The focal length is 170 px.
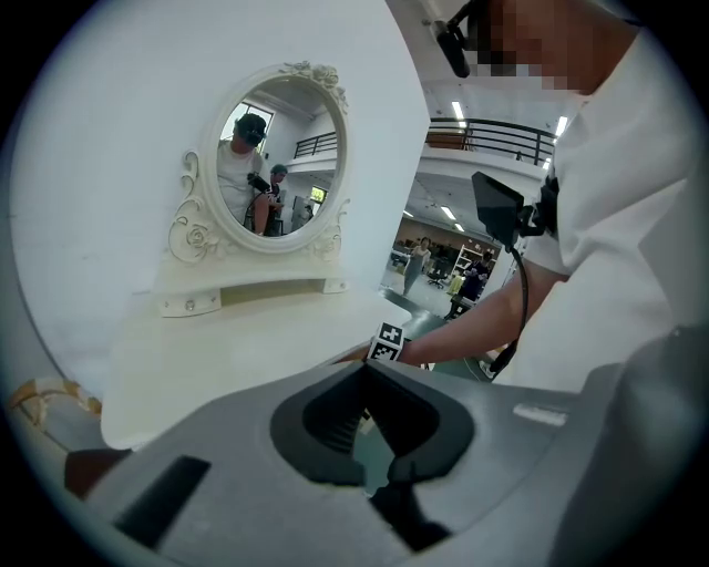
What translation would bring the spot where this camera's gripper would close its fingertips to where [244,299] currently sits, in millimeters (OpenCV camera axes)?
(-389, 5, 382)

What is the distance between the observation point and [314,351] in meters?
0.41

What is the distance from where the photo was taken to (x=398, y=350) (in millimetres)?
342

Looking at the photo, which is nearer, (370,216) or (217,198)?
(217,198)

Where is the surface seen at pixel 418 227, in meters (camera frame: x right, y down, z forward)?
(1.906, -1.751, 5.019)

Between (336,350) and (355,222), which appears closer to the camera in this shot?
(336,350)

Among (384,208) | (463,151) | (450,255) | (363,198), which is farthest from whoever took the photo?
(450,255)

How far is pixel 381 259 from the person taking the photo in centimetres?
123.8

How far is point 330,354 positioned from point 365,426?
0.666ft

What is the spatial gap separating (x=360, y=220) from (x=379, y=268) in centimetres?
46.9

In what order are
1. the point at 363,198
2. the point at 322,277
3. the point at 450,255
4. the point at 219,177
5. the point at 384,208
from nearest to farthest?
the point at 219,177 < the point at 322,277 < the point at 363,198 < the point at 384,208 < the point at 450,255

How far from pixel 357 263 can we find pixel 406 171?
0.78 m

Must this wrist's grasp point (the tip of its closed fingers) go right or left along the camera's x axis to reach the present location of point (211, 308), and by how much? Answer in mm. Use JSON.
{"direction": "left", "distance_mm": 424}

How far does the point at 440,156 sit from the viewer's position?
2763 millimetres

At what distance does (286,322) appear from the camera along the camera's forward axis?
47.4 centimetres

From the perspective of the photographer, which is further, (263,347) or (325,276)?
(325,276)

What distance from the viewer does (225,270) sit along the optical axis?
0.43 meters

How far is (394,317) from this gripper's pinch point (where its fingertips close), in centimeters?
66.5

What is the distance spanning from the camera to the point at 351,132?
56.0 cm

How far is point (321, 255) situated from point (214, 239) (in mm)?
434

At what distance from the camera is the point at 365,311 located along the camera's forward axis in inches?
27.65

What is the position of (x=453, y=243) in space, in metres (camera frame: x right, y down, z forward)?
(2.945, -1.216, 4.691)

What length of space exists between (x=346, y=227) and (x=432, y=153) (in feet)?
11.84

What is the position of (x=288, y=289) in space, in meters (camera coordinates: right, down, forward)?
(-0.289, 0.031, 0.658)

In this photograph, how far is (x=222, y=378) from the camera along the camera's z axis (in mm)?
246

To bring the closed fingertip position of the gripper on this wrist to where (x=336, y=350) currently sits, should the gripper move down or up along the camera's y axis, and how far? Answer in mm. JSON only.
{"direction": "down", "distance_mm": 138}

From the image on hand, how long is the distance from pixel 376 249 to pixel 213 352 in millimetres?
1018
